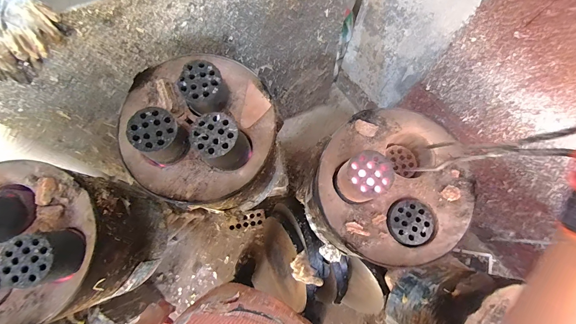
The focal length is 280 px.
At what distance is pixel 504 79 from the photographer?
72.6 centimetres

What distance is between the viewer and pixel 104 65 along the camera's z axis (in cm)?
84.6

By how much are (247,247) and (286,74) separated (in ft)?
2.767

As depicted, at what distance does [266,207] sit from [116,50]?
878 mm

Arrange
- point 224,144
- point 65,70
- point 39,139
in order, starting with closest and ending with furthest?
point 224,144 < point 65,70 < point 39,139

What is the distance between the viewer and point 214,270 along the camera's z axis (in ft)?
4.524

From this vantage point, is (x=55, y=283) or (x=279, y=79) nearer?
(x=55, y=283)

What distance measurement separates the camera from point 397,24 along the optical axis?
3.018 feet

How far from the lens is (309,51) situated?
3.579 ft

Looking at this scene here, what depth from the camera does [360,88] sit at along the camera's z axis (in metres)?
1.391

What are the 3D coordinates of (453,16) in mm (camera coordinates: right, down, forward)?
(439, -386, 735)

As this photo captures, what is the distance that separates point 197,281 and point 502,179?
4.474ft

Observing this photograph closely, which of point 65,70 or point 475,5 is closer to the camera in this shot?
point 475,5

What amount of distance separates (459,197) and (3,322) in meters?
1.015

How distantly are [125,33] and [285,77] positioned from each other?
0.605 m

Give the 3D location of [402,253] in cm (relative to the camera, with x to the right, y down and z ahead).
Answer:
(25.5, 20.3, 61.9)

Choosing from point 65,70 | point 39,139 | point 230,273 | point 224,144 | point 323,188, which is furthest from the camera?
point 230,273

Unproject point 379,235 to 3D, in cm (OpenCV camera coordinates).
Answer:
(20.9, 16.7, 63.5)

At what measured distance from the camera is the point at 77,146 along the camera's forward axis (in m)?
1.159

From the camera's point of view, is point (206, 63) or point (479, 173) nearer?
point (206, 63)

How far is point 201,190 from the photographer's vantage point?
642 mm

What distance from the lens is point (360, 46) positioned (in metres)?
1.162

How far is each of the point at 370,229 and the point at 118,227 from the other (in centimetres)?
63.0
